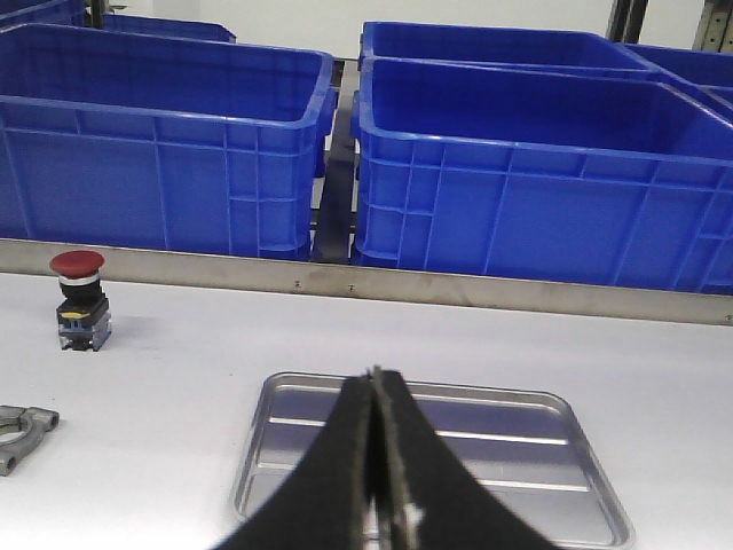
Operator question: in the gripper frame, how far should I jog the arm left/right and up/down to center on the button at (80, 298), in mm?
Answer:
left by 232 mm, down by 116 mm
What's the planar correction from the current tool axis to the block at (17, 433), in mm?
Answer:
left by 231 mm, down by 166 mm
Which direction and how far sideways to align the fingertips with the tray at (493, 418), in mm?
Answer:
right by 94 mm
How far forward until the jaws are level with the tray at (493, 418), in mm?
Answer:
263 mm
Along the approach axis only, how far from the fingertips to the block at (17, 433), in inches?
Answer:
8.3 in
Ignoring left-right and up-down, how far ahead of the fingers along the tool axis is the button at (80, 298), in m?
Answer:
0.317 m
